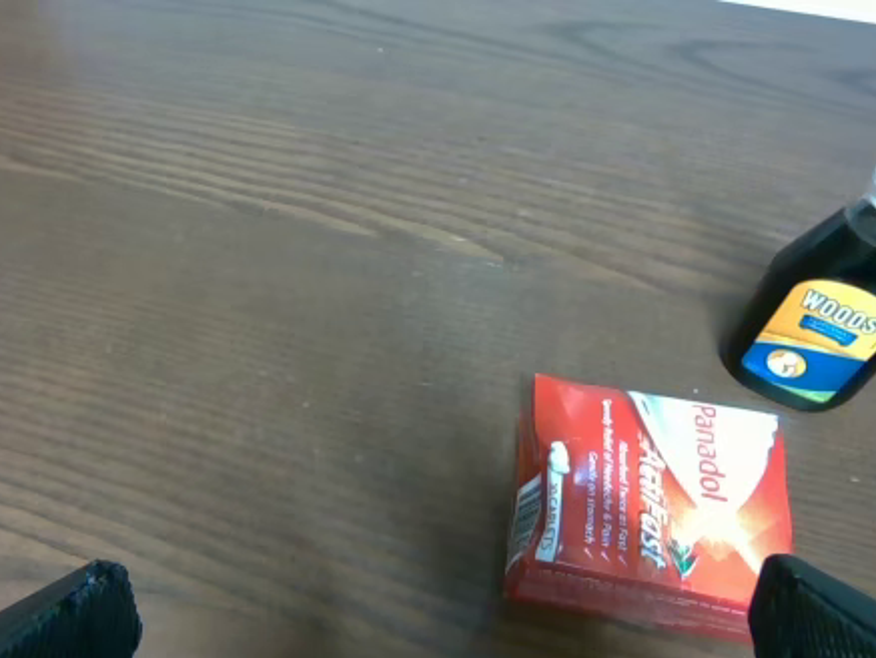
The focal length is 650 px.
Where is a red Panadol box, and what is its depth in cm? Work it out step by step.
Location: (652, 520)
Endpoints: (518, 487), (791, 533)
Size in the image = √((791 − 518)² + (533 − 487)²) = 277 px
True size ≈ 8.2 cm
Distance = focal length × true size ÷ size in the image = 650 × 8.2 ÷ 277 = 19.2 cm
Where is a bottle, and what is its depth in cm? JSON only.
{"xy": [838, 307], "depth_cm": 22.1}
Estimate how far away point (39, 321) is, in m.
0.274
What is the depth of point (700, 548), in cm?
19.0
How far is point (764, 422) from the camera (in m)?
0.218
